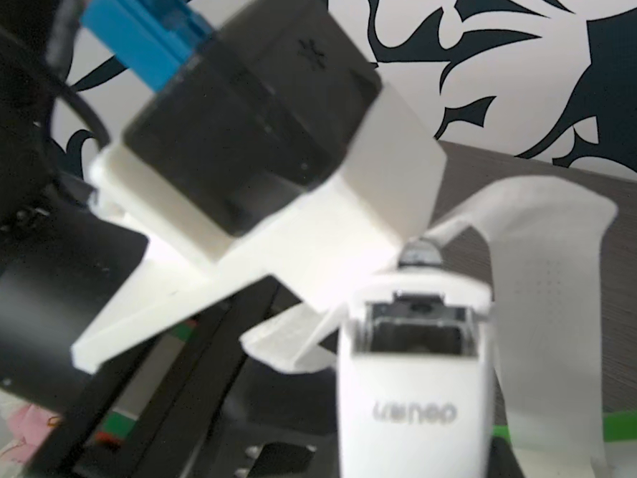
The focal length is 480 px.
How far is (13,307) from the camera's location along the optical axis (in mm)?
147

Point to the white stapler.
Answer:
(413, 422)

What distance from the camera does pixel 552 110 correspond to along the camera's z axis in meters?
0.520

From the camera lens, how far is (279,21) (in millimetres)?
77

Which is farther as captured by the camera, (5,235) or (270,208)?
(5,235)

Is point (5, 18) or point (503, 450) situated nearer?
point (503, 450)

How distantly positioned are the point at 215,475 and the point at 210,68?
12.0cm

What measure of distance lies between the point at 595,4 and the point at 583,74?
0.077 metres

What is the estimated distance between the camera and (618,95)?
0.440m

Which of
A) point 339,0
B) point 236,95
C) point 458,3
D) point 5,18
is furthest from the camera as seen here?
point 339,0

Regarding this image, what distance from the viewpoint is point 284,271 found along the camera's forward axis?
8.9 centimetres

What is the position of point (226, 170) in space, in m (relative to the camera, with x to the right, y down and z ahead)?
(-0.014, -0.011, 0.082)

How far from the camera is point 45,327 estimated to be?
0.146 metres

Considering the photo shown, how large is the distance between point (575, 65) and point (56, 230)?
0.488m

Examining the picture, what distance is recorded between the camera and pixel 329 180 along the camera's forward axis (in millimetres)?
75

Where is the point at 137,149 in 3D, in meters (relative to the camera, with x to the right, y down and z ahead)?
(-0.028, -0.014, 0.087)

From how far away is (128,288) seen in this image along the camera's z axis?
0.421ft

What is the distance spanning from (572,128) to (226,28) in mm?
548
